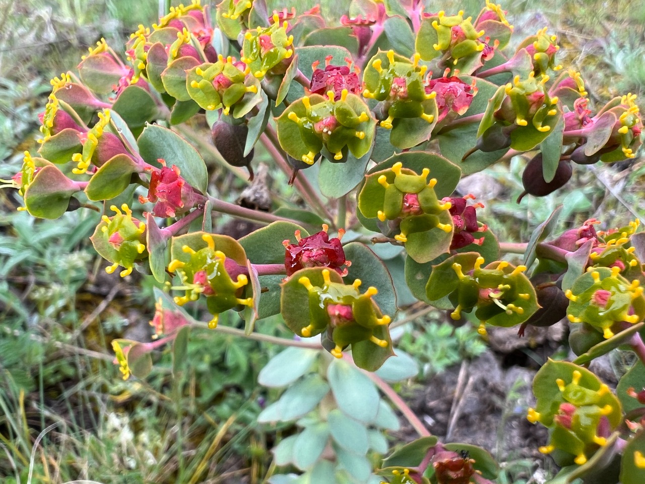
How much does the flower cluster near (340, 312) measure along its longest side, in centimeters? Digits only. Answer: 1.5
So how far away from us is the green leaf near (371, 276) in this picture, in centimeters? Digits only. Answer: 9.6
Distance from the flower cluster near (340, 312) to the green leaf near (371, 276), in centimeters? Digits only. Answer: 1.5
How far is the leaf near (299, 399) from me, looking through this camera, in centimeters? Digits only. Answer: 14.4
